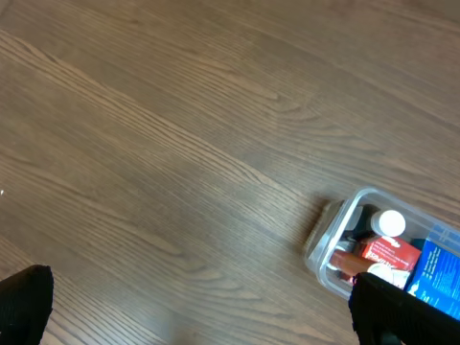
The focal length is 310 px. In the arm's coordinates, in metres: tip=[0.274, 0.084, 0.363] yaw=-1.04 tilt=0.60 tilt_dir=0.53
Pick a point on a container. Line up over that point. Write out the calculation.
Container: at (424, 226)
Where the gripper would land: (198, 231)
Offset right in the image ≈ 0.281 m
Offset up in the image ≈ 0.012 m
Image right, in the arm's axes = (cos(yaw), sin(yaw)) = (cos(-1.04), sin(-1.04)) = (0.506, -0.862)
Image up, in the arm's axes = (-sin(yaw), cos(yaw)) = (0.862, 0.506)
Move = offset right * image right + offset up * image up = 0.281 * (0.506, -0.862) + 0.012 * (0.862, 0.506) = (0.153, -0.236) m
Goal = tip + move = (0.274, 0.084) + (0.153, -0.236) = (0.427, -0.152) m
Length of the move = sqrt(0.153^2 + (-0.236)^2) = 0.281 m
Lined up already (within 0.02 m)? 0.281 >= 0.02, so no
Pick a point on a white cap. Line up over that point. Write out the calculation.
White cap: at (387, 223)
Where the gripper would land: (198, 231)
Offset right in the image ≈ 0.211 m
Offset up in the image ≈ 0.016 m
Image right, in the arm's axes = (cos(yaw), sin(yaw)) = (cos(-1.04), sin(-1.04)) = (0.506, -0.862)
Image up, in the arm's axes = (-sin(yaw), cos(yaw)) = (0.862, 0.506)
Move = offset right * image right + offset up * image up = 0.211 * (0.506, -0.862) + 0.016 * (0.862, 0.506) = (0.121, -0.174) m
Goal = tip + move = (0.274, 0.084) + (0.121, -0.174) = (0.395, -0.090) m
Length of the move = sqrt(0.121^2 + (-0.174)^2) = 0.212 m
Lined up already (within 0.02 m)? 0.212 >= 0.02, so no
